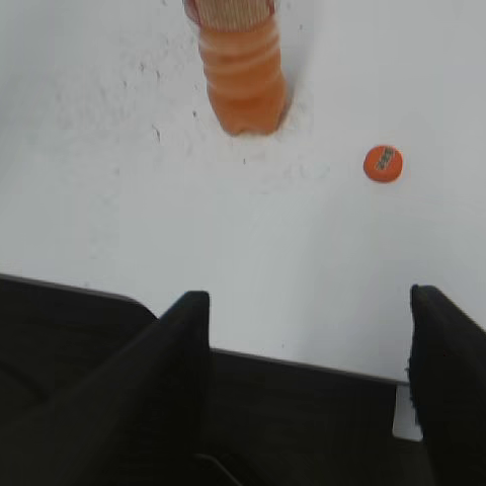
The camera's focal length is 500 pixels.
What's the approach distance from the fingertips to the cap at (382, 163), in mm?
It's 253 mm.
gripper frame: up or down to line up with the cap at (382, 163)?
It's down in the gripper's frame.
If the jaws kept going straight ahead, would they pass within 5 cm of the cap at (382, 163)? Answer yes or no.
No
